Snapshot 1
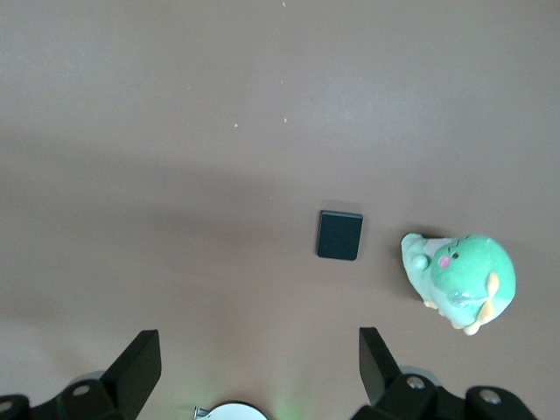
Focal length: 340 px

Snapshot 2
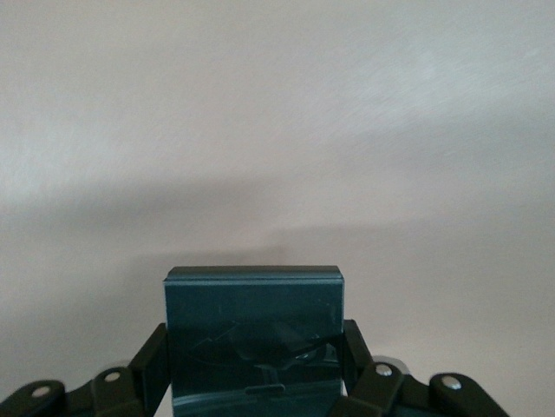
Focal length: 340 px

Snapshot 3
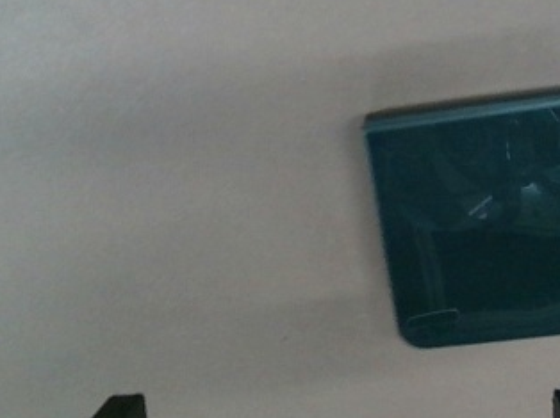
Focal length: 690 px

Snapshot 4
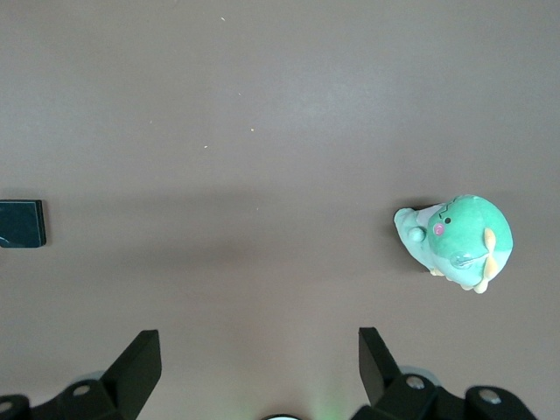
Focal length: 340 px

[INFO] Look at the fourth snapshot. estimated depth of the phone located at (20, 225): 57.5cm
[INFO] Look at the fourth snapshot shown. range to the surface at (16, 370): 65.1cm
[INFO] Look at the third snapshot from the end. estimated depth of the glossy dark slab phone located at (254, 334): 13.2cm
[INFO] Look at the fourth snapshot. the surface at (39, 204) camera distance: 57.6cm
